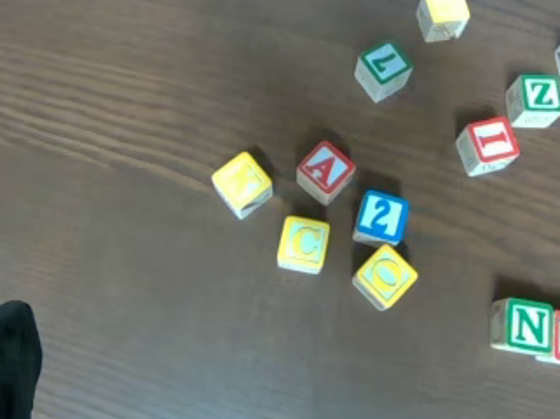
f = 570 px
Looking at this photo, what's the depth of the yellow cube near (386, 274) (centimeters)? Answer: Around 36.2 cm.
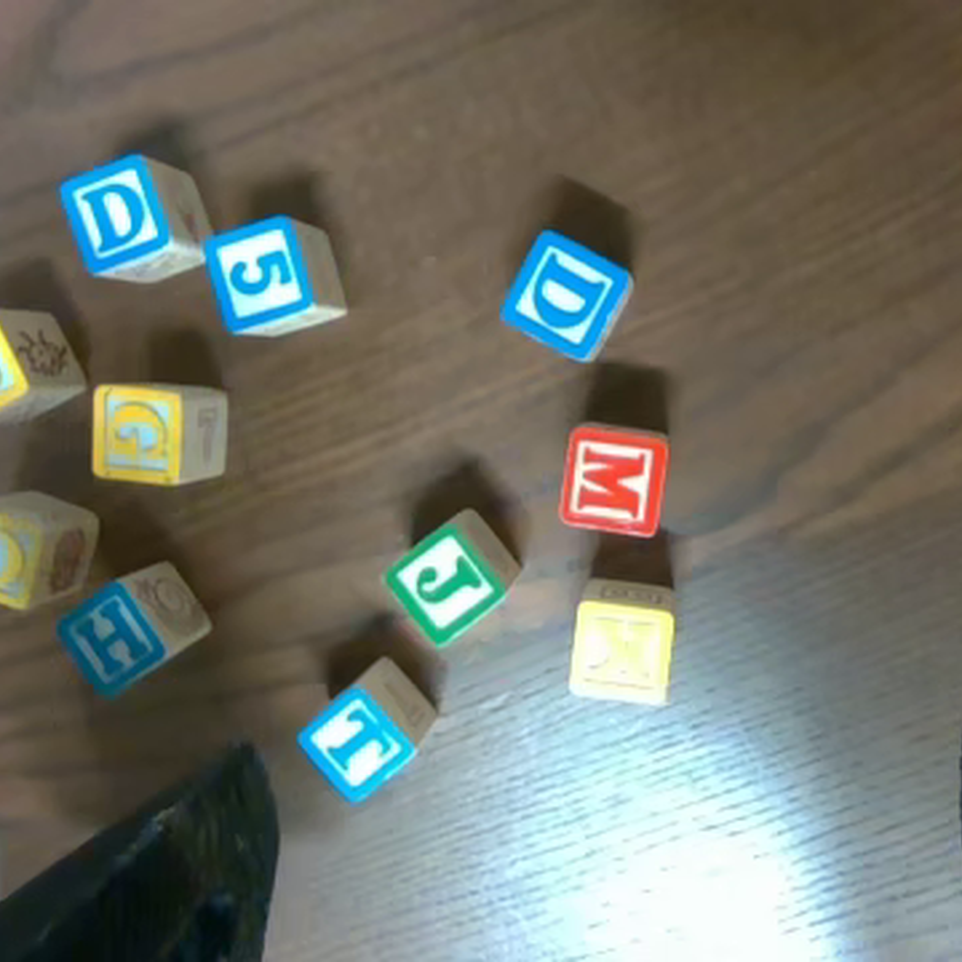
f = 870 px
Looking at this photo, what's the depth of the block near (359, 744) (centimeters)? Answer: Around 28.5 cm.
